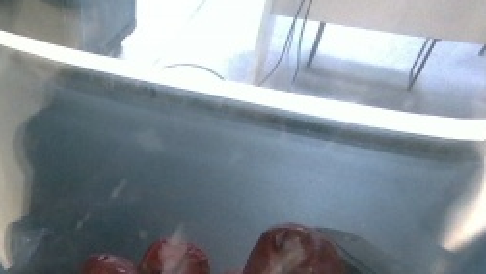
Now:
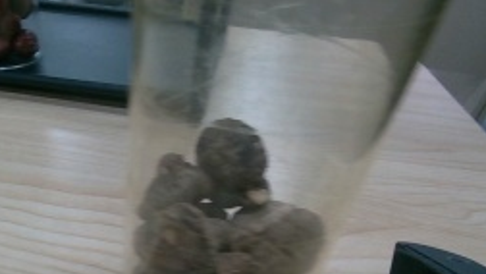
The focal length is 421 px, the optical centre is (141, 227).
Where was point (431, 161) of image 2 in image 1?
out of view
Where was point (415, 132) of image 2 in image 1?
out of view
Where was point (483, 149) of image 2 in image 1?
out of view
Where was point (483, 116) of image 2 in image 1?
out of view
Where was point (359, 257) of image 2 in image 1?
out of view
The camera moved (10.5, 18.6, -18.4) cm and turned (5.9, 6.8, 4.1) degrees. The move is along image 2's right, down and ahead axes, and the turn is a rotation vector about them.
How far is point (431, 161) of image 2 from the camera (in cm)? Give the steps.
Same point in image 1: out of view, so can't triangulate
Depth by eye ≈ 25.8 cm
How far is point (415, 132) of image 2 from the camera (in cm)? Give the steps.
Same point in image 1: out of view, so can't triangulate
Depth by eye ≈ 28.8 cm
